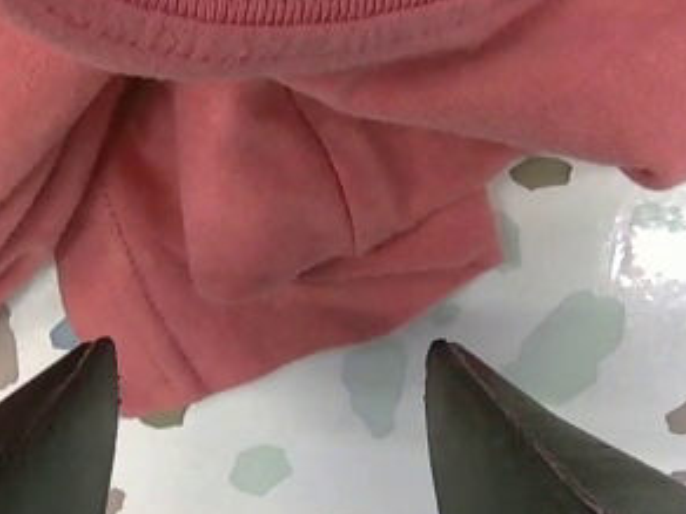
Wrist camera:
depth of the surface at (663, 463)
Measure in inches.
roughly 7.0 in

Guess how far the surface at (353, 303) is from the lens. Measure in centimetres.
roughly 17.5 cm

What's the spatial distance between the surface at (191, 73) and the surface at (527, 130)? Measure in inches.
roughly 1.9 in

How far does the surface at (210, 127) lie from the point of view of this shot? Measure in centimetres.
roughly 14.3 cm

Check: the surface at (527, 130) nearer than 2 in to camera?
no

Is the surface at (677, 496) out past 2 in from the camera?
yes

